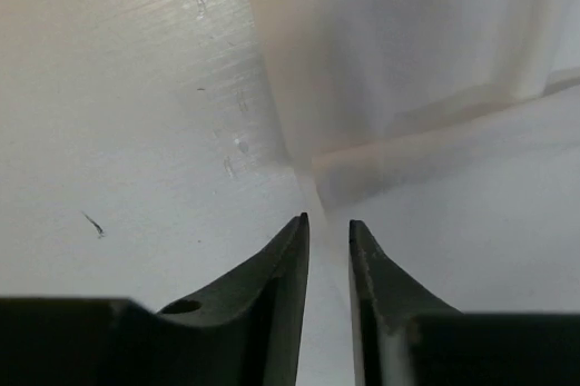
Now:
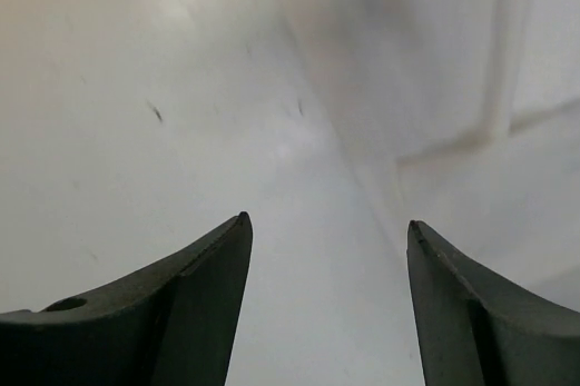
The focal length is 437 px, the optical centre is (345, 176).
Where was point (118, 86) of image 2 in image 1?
[54, 206]
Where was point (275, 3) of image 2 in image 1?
[273, 129]
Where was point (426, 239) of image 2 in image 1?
on the gripper
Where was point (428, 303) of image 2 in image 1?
on the gripper
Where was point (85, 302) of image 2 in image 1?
on the gripper
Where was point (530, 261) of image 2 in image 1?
out of view
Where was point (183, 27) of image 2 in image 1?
[147, 146]
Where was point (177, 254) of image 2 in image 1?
on the gripper
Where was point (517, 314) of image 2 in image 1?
on the gripper
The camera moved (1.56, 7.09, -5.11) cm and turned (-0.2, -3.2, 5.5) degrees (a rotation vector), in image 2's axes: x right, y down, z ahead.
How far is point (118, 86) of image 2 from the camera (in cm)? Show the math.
In image 1: (54, 206)
Lens distortion: small
Corrected for the turn = (54, 206) rotated by (0.2, 3.2, -5.5) degrees = (92, 229)
Parallax in y = 229 - 86 = 143 px
Pixels from centre = 229 - 176 = 53 px
Depth = (focal length * move down - pixels from centre * move ahead) / parallax = (437 * 7.09 - 53 * (-5.11)) / 143 = (3098.33 - (-270.83)) / 143 = 3369.16 / 143 = 23.6 cm
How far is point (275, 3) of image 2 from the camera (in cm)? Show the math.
In image 1: (273, 129)
Lens distortion: small
Corrected for the turn = (273, 129) rotated by (0.2, 3.2, -5.5) degrees = (294, 134)
Parallax in y = 134 - 3 = 131 px
Pixels from centre = 134 - 176 = -42 px
Depth = (focal length * move down - pixels from centre * move ahead) / parallax = (437 * 7.09 - (-42) * (-5.11)) / 131 = (3098.33 - 214.62) / 131 = 2883.71 / 131 = 22.0 cm
